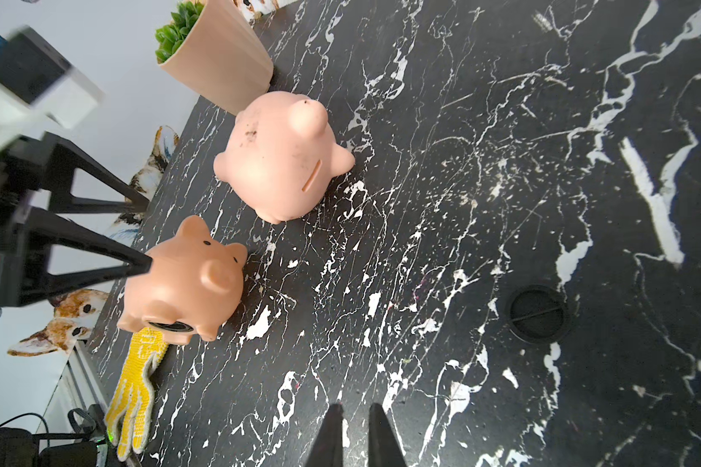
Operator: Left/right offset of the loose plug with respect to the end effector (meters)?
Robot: right: 0.116 metres
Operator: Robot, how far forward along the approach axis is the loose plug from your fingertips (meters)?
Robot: 0.085 metres
